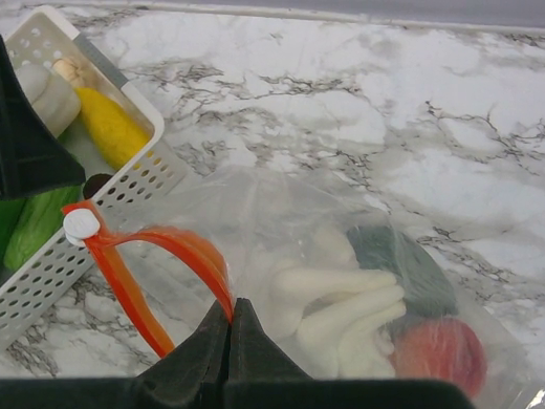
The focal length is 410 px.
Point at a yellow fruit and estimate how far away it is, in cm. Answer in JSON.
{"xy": [116, 135], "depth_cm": 38.1}
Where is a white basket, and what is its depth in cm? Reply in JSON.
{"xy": [35, 42], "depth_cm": 40.7}
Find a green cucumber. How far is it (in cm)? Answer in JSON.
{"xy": [40, 220], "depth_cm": 38.9}
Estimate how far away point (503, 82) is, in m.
0.37
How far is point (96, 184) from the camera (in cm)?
38.2
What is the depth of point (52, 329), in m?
0.41
